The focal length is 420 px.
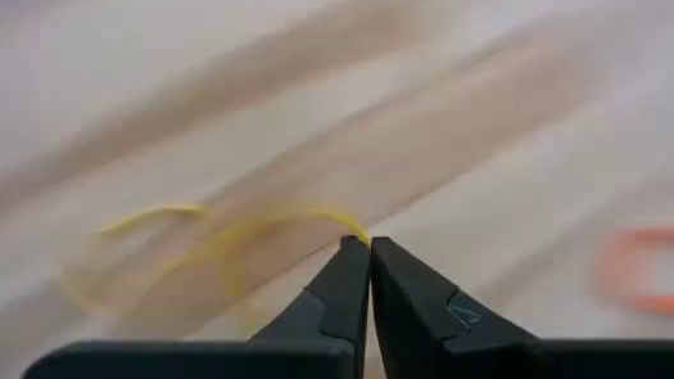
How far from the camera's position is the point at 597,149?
171 millimetres

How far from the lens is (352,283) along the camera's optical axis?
7.7 cm

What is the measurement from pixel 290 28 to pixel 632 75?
0.143m

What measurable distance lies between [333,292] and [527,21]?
15.0cm

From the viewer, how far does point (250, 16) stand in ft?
0.511

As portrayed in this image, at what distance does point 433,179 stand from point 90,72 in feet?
0.441

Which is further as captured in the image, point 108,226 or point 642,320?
point 642,320

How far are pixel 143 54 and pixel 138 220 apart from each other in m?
0.061

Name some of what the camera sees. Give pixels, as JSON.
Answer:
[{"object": "thin yellow rubber band", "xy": [218, 239]}]

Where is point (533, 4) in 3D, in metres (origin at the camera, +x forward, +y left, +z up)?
(0.169, -0.080, 0.076)

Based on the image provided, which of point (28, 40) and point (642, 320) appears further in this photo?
point (642, 320)

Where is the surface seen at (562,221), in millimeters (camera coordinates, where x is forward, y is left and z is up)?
(169, -91, -13)

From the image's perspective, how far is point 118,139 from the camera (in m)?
0.150

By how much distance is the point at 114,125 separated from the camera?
150 millimetres

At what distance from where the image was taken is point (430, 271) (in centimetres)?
8.4

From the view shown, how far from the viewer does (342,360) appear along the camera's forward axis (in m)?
0.035

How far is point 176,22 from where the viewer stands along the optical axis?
153 mm
